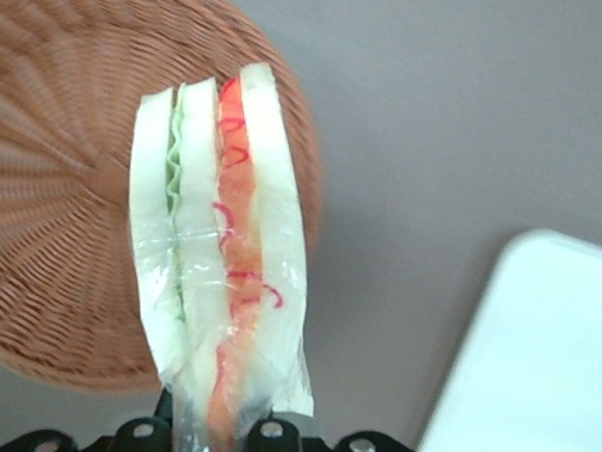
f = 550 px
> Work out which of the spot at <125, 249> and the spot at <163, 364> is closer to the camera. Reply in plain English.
When the spot at <125, 249> and the spot at <163, 364> are compared by distance to the camera, the closer is the spot at <163, 364>.
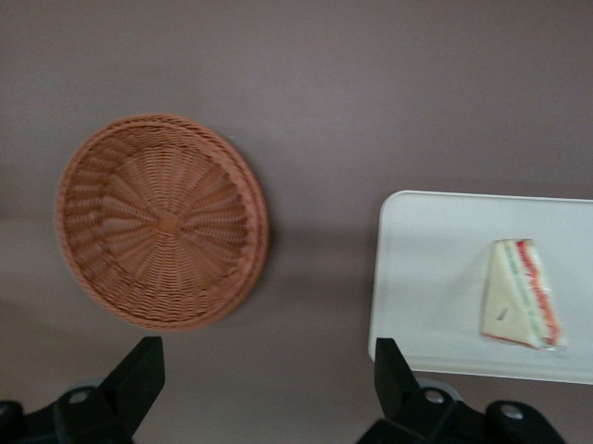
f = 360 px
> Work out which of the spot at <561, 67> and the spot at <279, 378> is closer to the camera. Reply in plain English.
When the spot at <561, 67> and the spot at <279, 378> are compared by distance to the camera, the closer is the spot at <561, 67>.
